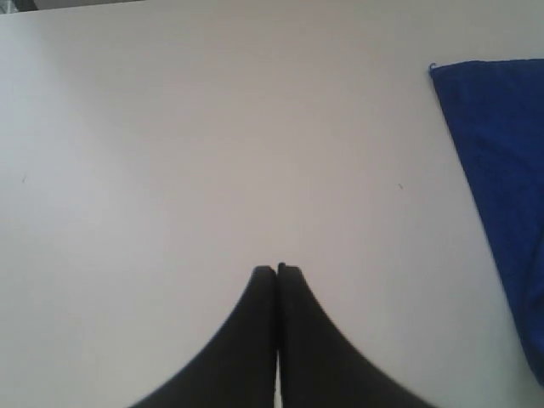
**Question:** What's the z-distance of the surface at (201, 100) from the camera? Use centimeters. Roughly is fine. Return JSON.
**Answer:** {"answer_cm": 48}

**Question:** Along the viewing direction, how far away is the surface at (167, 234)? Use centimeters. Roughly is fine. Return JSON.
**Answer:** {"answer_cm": 38}

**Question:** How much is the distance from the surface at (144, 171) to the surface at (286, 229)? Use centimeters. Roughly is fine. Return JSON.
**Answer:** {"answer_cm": 16}

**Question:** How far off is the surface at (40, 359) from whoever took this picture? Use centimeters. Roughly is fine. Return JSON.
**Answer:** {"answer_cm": 32}

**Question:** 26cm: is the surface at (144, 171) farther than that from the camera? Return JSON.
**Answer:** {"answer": true}

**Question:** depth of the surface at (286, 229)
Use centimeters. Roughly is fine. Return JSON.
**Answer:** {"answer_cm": 37}

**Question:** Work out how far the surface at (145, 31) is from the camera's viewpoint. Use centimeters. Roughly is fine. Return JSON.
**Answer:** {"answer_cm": 57}

